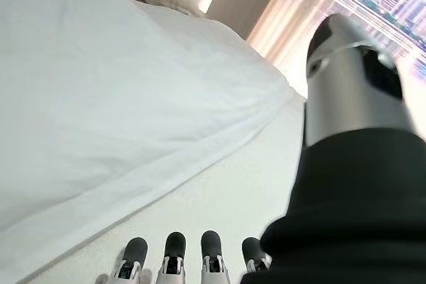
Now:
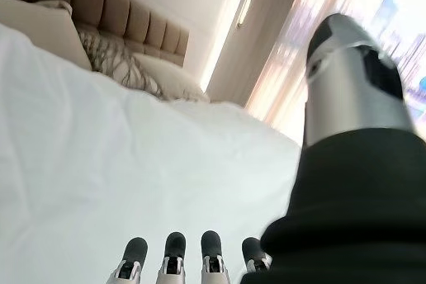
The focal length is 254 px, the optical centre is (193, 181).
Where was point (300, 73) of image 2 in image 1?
[314, 6]
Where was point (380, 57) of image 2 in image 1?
on the gripper
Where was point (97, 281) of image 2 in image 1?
out of view
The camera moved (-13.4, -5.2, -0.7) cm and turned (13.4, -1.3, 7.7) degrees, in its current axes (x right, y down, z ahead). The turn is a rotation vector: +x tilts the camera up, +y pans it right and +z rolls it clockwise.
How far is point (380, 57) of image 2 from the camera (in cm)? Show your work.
In image 1: it moves with the camera, so can't triangulate
Depth by eye: about 6.6 cm
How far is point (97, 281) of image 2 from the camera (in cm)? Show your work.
In image 1: out of view, so can't triangulate
Depth by eye: about 29.4 cm
